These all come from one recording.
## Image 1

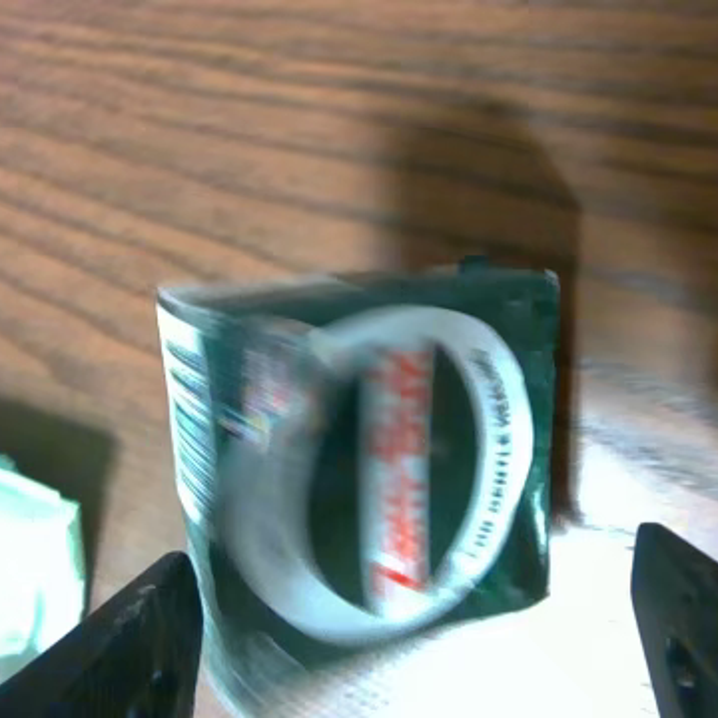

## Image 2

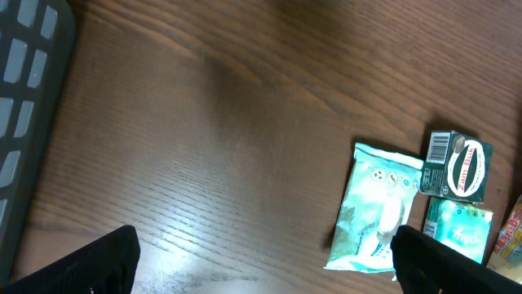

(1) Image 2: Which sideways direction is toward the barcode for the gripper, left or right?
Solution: right
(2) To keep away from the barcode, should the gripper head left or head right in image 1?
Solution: right
